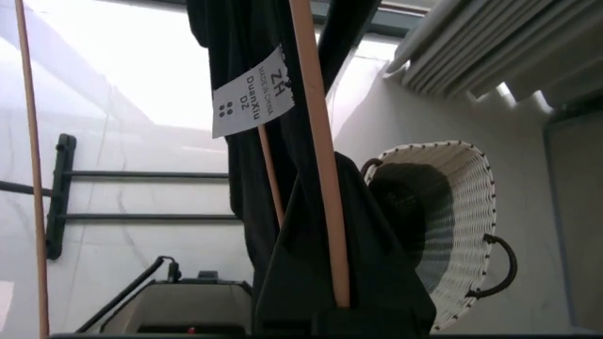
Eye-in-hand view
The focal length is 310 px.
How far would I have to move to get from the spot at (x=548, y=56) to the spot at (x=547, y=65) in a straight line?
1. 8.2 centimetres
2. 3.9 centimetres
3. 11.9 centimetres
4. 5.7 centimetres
4
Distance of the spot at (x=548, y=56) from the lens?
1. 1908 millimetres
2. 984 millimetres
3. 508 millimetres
2
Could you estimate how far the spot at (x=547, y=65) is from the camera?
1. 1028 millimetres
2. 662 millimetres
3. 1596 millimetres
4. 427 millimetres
1
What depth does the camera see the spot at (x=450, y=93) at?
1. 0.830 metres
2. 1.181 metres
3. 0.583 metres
2
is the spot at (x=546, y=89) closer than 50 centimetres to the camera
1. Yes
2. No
2
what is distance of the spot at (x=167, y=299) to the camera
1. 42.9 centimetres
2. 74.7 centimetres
2
